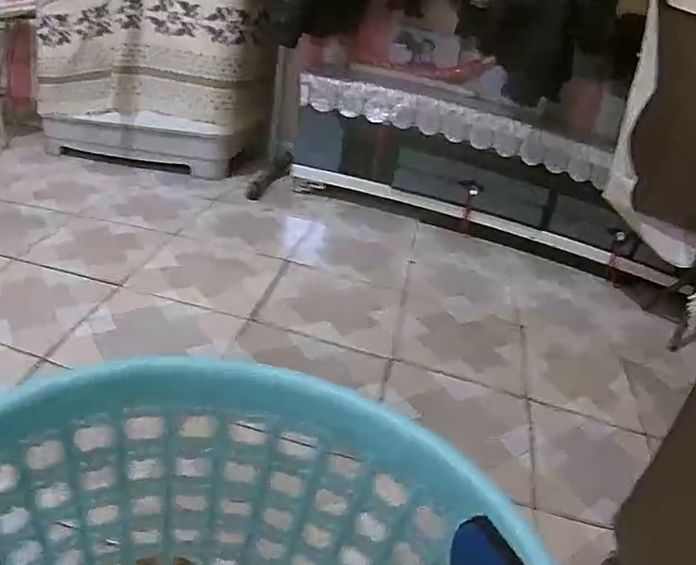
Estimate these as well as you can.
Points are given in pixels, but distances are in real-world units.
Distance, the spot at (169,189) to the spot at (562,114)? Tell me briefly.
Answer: Looks like 141 cm.
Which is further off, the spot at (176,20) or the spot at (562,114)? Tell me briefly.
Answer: Farther: the spot at (562,114)
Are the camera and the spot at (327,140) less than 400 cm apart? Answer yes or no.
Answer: Yes
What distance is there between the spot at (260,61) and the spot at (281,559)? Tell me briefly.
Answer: Roughly 187 cm in a straight line.
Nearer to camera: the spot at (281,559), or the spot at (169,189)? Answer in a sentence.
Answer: That would be the spot at (281,559).
